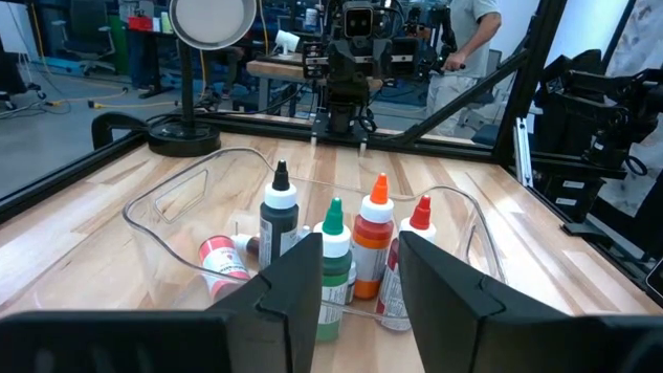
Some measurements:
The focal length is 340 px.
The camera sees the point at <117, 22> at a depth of 4.086 m.
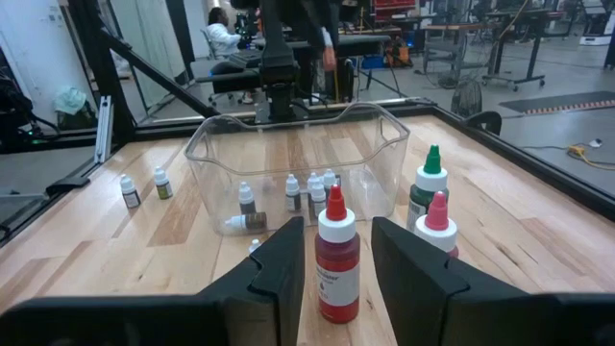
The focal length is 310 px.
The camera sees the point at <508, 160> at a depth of 0.508 m.
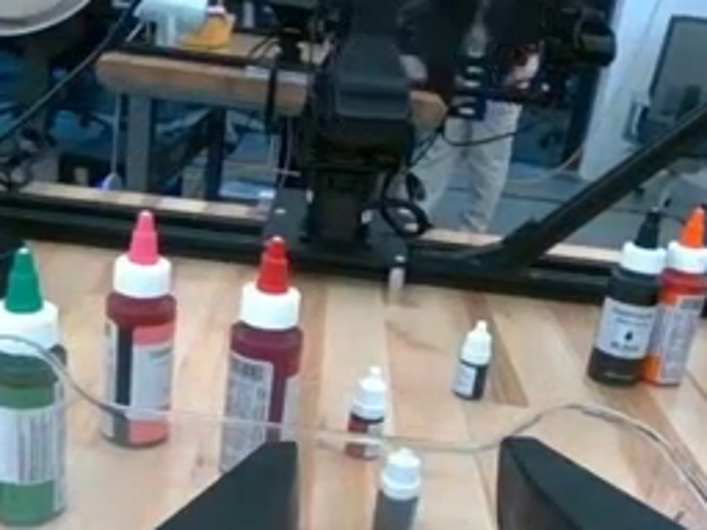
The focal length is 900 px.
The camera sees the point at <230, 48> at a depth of 2.143 m.
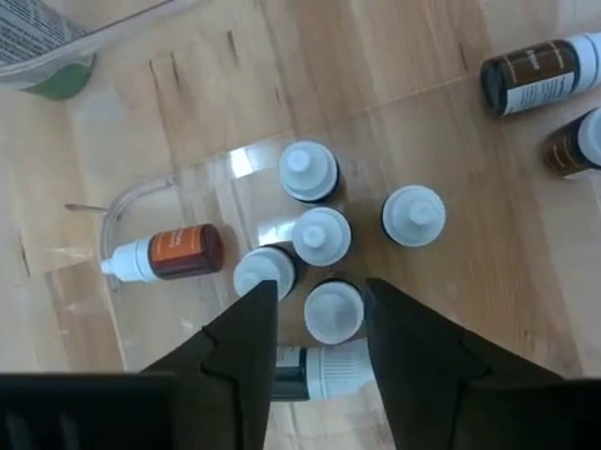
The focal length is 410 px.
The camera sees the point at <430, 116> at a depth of 0.153 m.
